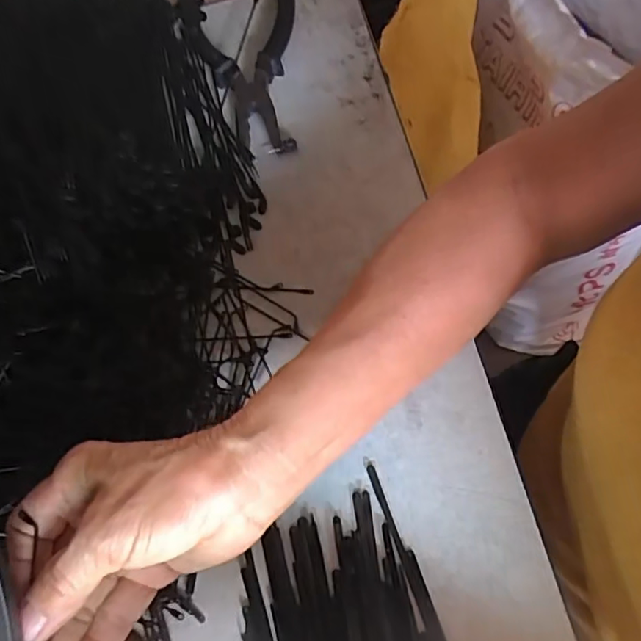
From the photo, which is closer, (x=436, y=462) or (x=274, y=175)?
(x=436, y=462)

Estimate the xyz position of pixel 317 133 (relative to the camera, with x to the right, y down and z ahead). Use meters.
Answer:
(-0.002, -0.134, 0.416)

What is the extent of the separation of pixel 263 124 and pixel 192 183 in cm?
6.9

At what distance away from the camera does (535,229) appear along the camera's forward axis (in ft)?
0.926

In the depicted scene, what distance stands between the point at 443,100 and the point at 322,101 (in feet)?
0.671

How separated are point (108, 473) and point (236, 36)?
370mm

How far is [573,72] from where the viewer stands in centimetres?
60.9

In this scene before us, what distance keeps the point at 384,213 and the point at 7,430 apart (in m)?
0.249

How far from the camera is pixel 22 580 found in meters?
0.232

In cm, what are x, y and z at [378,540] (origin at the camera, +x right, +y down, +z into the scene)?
(3.0, 11.3, 29.2)

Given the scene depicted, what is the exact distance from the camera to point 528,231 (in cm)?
28.2

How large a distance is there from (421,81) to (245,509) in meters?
0.470

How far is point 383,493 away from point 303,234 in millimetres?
173

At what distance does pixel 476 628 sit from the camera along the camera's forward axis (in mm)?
270

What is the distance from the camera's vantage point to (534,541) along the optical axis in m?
0.281

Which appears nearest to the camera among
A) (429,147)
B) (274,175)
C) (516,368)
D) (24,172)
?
(24,172)

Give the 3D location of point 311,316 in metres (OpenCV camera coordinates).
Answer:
(-0.005, -0.002, 0.351)

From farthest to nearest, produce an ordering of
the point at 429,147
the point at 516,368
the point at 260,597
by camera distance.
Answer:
the point at 429,147
the point at 516,368
the point at 260,597

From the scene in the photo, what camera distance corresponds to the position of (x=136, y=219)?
371 millimetres

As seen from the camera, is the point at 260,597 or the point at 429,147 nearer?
the point at 260,597

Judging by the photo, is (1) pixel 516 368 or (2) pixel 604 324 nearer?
(2) pixel 604 324

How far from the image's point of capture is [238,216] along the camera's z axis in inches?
15.35

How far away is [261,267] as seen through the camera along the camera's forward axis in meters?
0.372
